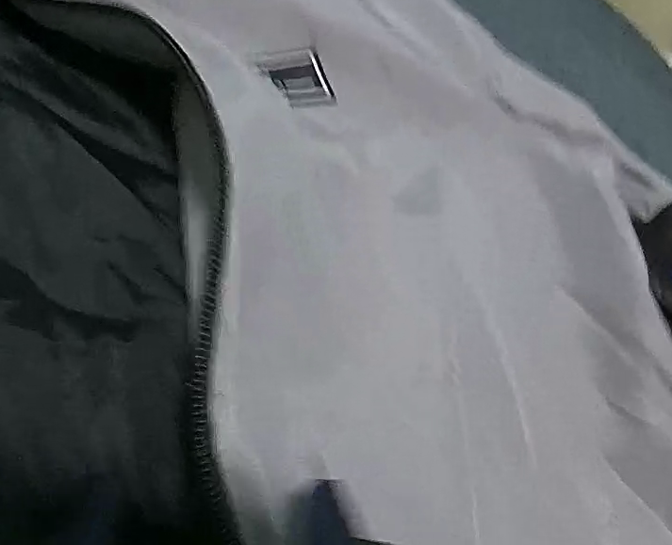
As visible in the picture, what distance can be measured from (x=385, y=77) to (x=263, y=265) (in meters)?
0.125

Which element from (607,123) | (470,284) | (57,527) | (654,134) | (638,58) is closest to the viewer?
(57,527)

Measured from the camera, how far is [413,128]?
0.227 metres

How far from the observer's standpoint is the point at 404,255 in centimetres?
18.3

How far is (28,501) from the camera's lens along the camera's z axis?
0.307ft

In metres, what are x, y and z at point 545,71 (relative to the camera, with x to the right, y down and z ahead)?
(0.187, -0.174, 0.461)

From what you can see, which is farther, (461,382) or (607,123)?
(607,123)

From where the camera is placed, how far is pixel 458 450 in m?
0.152

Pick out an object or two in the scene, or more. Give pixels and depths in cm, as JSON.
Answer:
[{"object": "light grey jacket", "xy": [443, 280], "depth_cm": 18.6}]

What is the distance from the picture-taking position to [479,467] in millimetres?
152

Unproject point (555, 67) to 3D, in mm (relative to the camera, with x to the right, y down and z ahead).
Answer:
(208, -188, 485)

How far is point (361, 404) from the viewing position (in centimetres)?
14.2

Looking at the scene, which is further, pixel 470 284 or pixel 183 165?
pixel 470 284

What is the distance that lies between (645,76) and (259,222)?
71.1cm

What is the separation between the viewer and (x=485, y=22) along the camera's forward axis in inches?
18.04

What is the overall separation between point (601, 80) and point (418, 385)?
52.7cm

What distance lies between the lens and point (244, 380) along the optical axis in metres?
0.127

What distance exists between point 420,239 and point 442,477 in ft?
0.259
